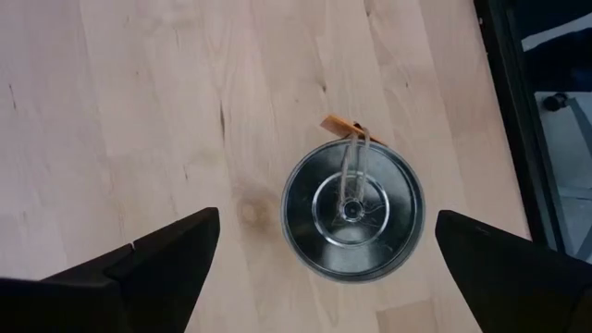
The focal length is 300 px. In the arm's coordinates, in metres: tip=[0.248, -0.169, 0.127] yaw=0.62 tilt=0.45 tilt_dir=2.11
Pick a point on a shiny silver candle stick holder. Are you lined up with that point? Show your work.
Shiny silver candle stick holder: pixel (351, 208)
Spot straight below the gripper: (314, 215)
Gap right in the picture: about 0.020 m
Gap up in the picture: about 0.004 m
Picture right, in the arm's axes = (cos(yaw), sin(yaw)) = (cos(0.62), sin(0.62)) = (0.814, 0.581)
Picture up, in the arm's axes = (-sin(yaw), cos(yaw)) = (-0.581, 0.814)
Move = gap right * picture right + gap up * picture up = 0.020 * (0.814, 0.581) + 0.004 * (-0.581, 0.814) = (0.014, 0.015) m
Target = tip + move = (0.248, -0.169) + (0.014, 0.015) = (0.262, -0.154) m
Distance to move = sqrt(0.014^2 + 0.015^2) = 0.021 m
Lined up (within 0.02 m)? 0.021 >= 0.02, so no
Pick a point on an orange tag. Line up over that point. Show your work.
Orange tag: pixel (338, 125)
Spot straight below the gripper: (314, 215)
Gap right in the picture: about 0.015 m
Gap up in the picture: about 0.050 m
Picture right, in the arm's axes = (cos(yaw), sin(yaw)) = (cos(0.62), sin(0.62)) = (0.814, 0.581)
Picture up, in the arm's axes = (-sin(yaw), cos(yaw)) = (-0.581, 0.814)
Move = gap right * picture right + gap up * picture up = 0.015 * (0.814, 0.581) + 0.050 * (-0.581, 0.814) = (-0.017, 0.049) m
Target = tip + move = (0.248, -0.169) + (-0.017, 0.049) = (0.231, -0.120) m
Distance to move = sqrt((-0.017)^2 + 0.049^2) = 0.052 m
Lined up before the move (within 0.02 m)? 0.052 >= 0.02, so no
